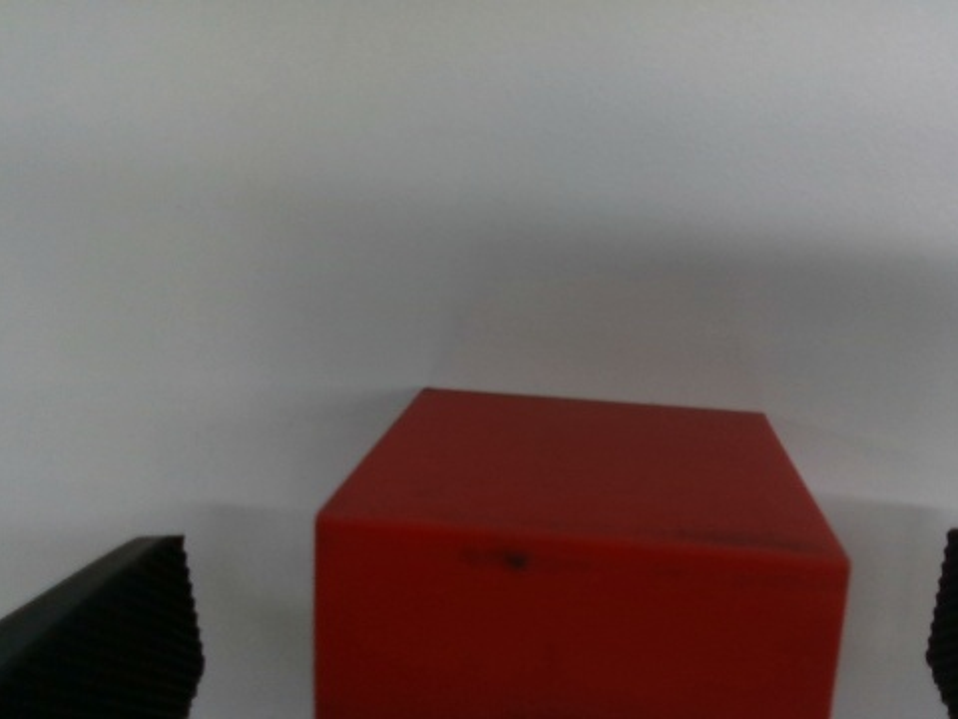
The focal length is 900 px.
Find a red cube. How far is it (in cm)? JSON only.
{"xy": [585, 566], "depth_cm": 9.0}
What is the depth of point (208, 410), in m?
0.14
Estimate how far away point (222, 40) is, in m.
0.13
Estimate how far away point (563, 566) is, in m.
0.09
